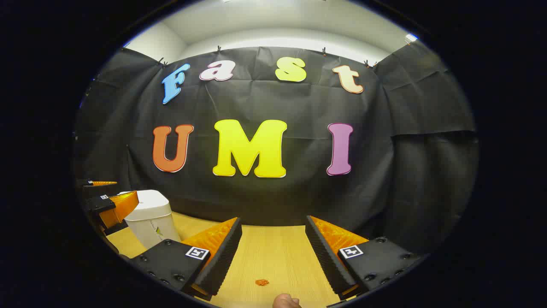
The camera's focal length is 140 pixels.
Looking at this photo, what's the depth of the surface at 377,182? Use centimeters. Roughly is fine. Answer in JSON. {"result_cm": 64}
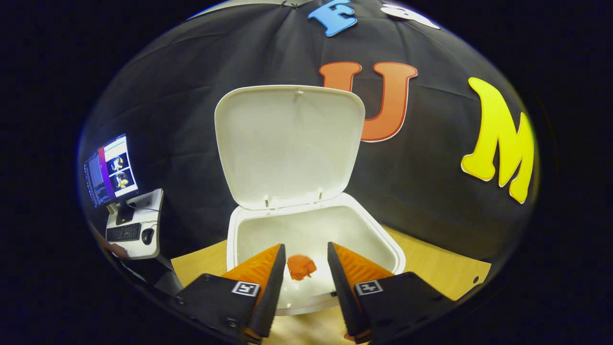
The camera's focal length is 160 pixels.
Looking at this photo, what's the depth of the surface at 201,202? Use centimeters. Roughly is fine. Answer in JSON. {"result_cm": 75}
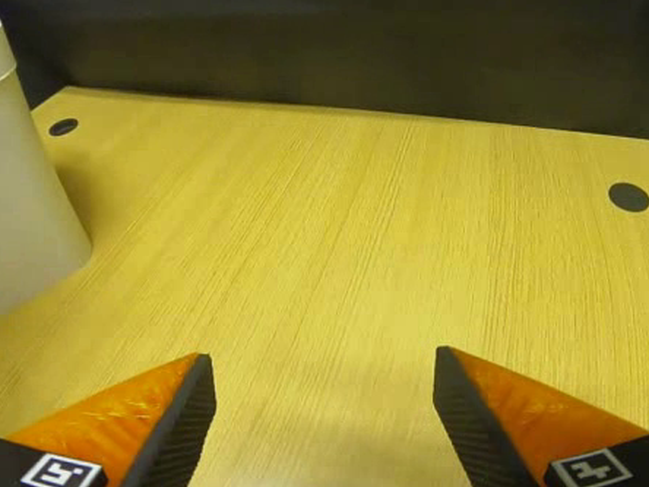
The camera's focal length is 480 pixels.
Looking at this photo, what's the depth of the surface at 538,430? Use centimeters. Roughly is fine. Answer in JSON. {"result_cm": 10}
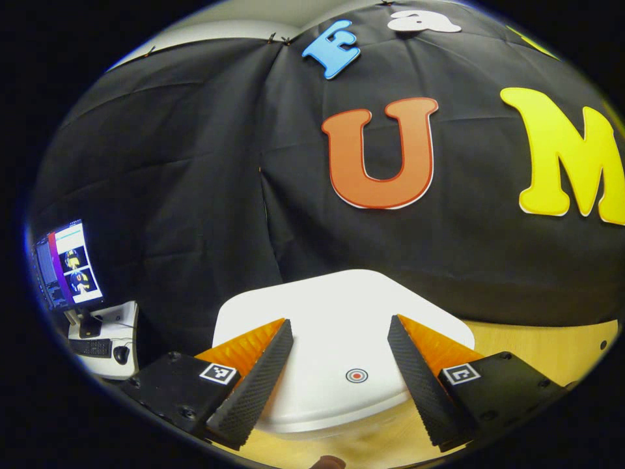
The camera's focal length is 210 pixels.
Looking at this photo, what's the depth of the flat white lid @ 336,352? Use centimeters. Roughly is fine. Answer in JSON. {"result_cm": 13}
